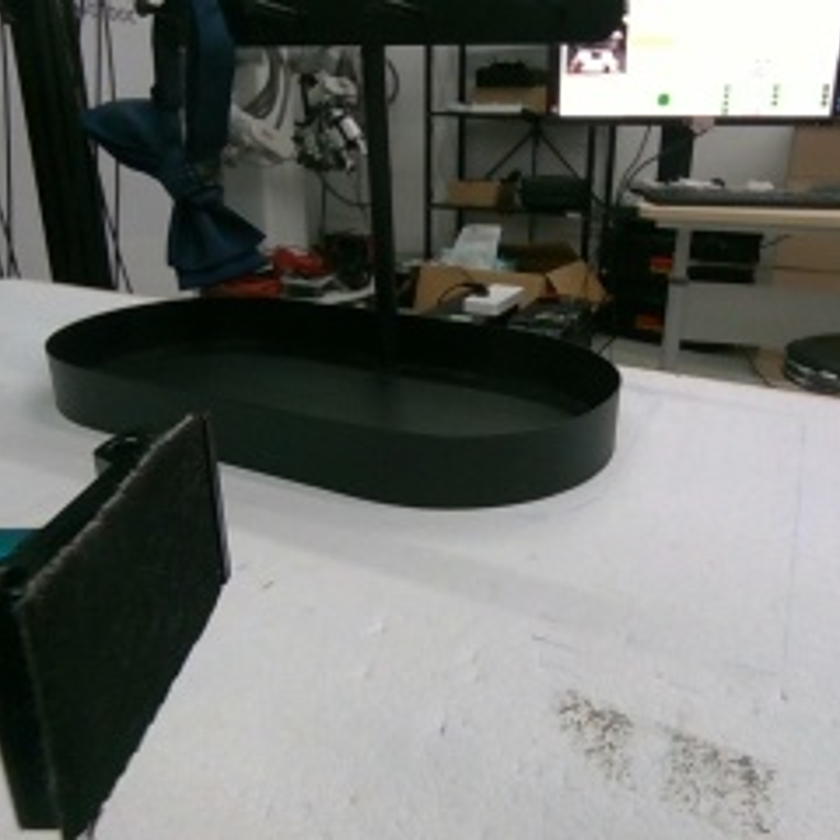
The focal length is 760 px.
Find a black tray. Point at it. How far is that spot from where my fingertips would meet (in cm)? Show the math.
Where the fingertips would meet: pixel (521, 463), depth ≈ 11.2 cm
Black tray: pixel (334, 428), depth ≈ 28.2 cm
Ahead = object depth − fingertip depth = 28.2 − 11.2 = 17.0 cm
Right of the fingertips ≈ -5.6 cm
Down from the fingertips ≈ -0.3 cm
Distance = √(ahead² + right² + down²) = √(17.0² + (-5.6)² + (-0.3)²) = 17.9 cm
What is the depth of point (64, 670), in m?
0.061
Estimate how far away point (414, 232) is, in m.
3.364
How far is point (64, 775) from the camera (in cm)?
6.1
